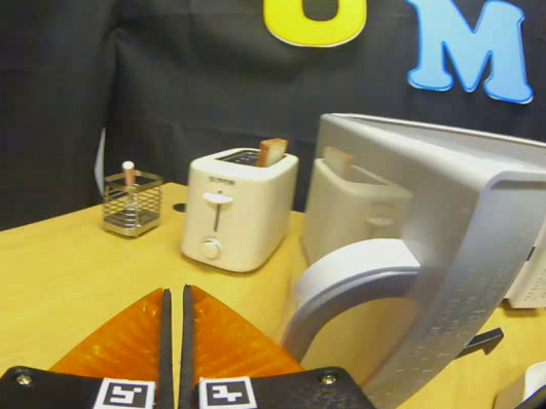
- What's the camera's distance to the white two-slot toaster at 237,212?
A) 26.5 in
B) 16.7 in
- B
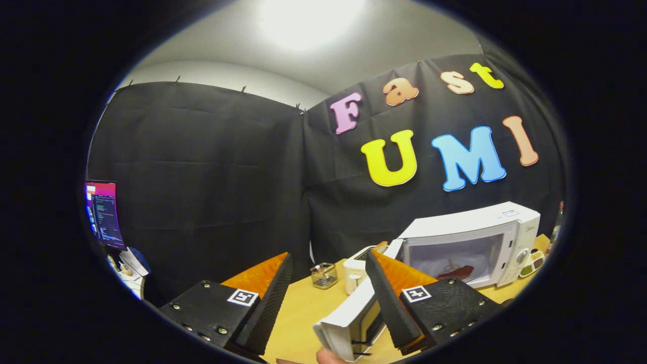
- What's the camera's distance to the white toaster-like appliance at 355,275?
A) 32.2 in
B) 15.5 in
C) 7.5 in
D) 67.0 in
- B
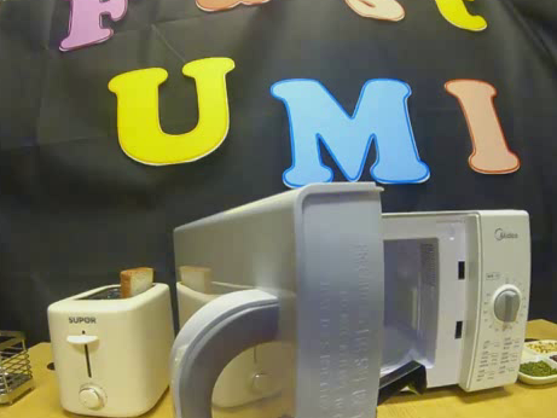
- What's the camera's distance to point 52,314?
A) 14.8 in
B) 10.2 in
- A
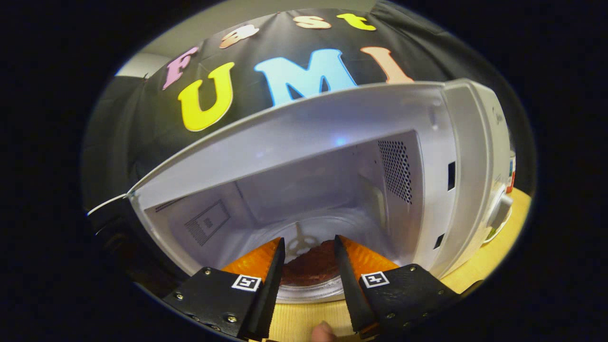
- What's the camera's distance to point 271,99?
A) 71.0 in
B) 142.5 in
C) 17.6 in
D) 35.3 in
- C
